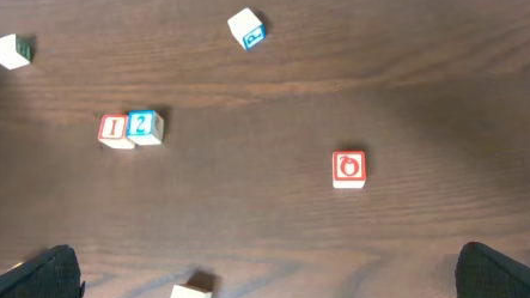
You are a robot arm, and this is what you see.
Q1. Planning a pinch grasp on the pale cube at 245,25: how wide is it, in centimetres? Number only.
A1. 3.5

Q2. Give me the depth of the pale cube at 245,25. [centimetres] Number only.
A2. 45.1

